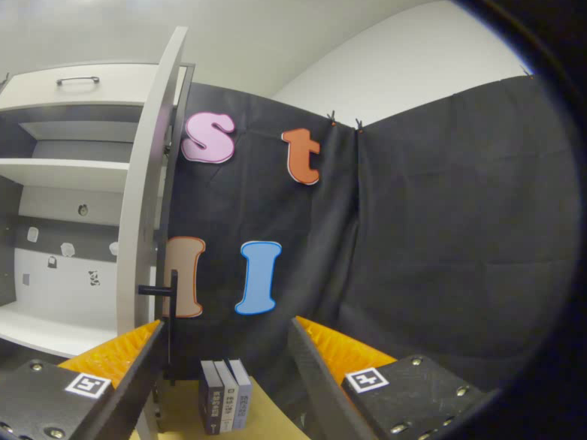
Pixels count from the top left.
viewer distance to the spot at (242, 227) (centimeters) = 84.4
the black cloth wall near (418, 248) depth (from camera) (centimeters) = 86.4
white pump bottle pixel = Not in this picture
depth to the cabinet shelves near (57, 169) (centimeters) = 30.6
